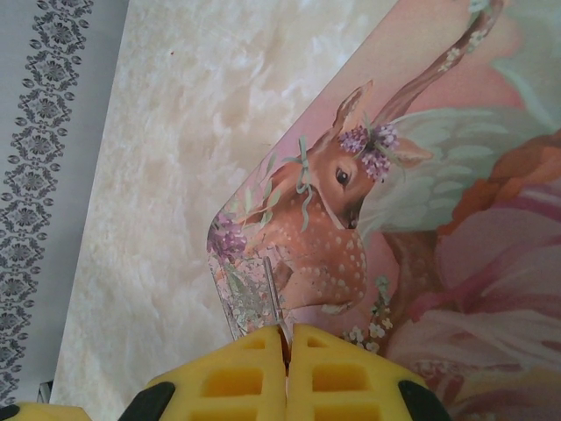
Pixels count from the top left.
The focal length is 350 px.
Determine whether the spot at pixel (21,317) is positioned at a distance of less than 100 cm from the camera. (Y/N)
Y
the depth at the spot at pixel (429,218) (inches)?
Looks like 3.0 in.
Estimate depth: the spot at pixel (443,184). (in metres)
I'd estimate 0.075 m.
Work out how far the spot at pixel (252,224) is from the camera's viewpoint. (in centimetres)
I'd estimate 11.8 cm.
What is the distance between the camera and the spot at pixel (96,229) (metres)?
About 0.502 m.
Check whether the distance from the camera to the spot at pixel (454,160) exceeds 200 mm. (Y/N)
N
